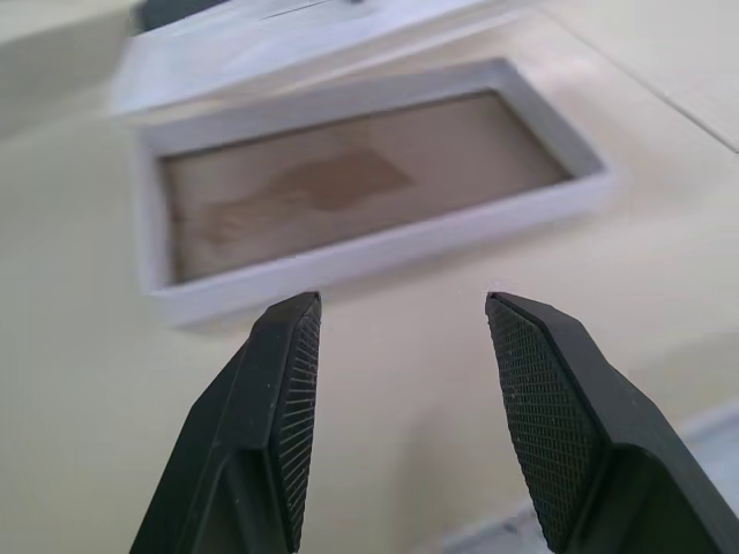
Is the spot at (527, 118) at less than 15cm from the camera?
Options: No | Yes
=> No
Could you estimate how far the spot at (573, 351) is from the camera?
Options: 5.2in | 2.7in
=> 2.7in
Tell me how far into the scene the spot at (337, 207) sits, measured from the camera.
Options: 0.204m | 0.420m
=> 0.204m
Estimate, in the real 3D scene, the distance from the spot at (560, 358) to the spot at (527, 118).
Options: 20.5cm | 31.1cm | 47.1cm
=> 20.5cm
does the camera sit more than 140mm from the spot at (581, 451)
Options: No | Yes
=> No
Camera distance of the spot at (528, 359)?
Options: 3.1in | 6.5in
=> 3.1in
